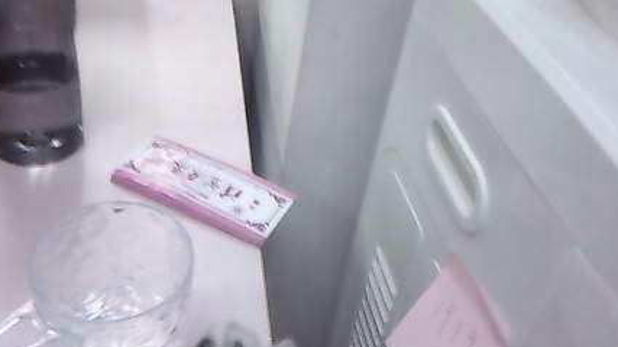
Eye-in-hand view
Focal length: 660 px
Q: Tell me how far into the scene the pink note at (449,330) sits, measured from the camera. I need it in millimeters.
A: approximately 379 millimeters
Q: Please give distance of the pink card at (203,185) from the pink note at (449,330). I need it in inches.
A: approximately 8 inches
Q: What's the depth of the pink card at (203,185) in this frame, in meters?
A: approximately 0.50 meters
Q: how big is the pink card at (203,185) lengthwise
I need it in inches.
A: approximately 5 inches
